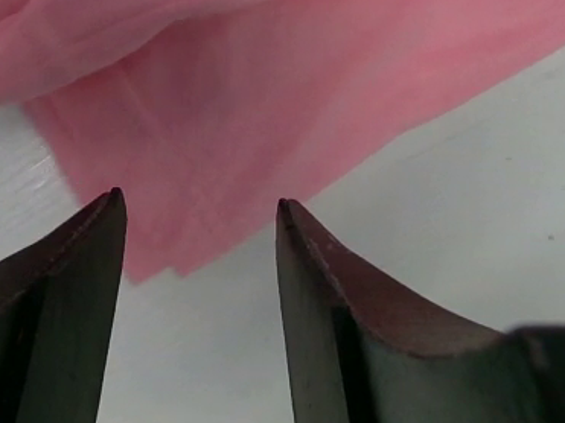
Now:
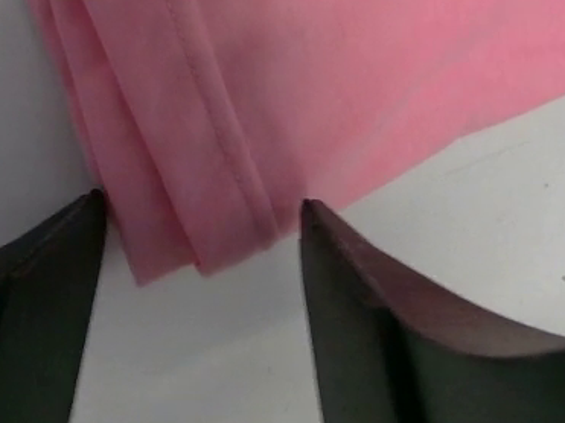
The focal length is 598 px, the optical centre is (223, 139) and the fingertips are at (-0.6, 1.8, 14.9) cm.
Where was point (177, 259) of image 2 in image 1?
[158, 262]
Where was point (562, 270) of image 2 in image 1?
[546, 230]
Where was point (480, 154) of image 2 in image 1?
[435, 139]
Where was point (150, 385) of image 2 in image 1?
[165, 355]
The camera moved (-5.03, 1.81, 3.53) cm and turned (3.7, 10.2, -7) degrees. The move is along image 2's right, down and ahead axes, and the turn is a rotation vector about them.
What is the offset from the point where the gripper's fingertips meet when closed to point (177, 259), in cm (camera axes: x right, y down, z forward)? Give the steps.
Match in image 1: (158, 262)
Lens distortion: small
With the camera's turn undone = (158, 262) rotated by (-3.7, -10.2, 7) degrees = (27, 292)
Shift in x = 27 - 177 = -150 px
Pixels from centre = 27 - 223 = -196 px
Depth = (focal length * move right - pixels from centre * move ahead) / shift = (598 * (-5.03) - (-196) * 3.53) / (-150) = (-3007.94 - (-691.88)) / (-150) = -2316.06 / (-150) = 15.4 cm
Right of the camera = (x - centre x) * depth / focal length = (177 - 223) * 15.4 / 598 = -1.2 cm
Down from the camera = (y - centre y) * depth / focal length = (259 - 139) * 15.4 / 598 = 3.1 cm
From the fingertips = (right, down, depth) - fingertips = (-1.2, 3.1, 15.4) - (-0.6, 1.8, 14.9) = (-0.6, 1.3, 0.5) cm
Would the fingertips close on that exact spot? maybe
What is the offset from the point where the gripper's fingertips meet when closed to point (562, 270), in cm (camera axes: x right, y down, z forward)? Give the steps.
Match in image 1: (546, 230)
Lens distortion: small
With the camera's turn undone = (546, 230) rotated by (-3.7, -10.2, 7) degrees = (408, 292)
Shift in x = 408 - 562 = -154 px
Pixels from centre = 408 - 223 = 185 px
Depth = (focal length * move right - pixels from centre * move ahead) / shift = (598 * (-5.03) - 185 * 3.53) / (-154) = (-3007.94 - 653.05) / (-154) = -3660.99 / (-154) = 23.8 cm
Right of the camera: about 13.7 cm
Down from the camera: about 5.3 cm
From the fingertips = (right, down, depth) - fingertips = (13.7, 5.3, 23.8) - (-0.6, 1.8, 14.9) = (14.3, 3.5, 8.9) cm
Would the fingertips close on that exact spot? no
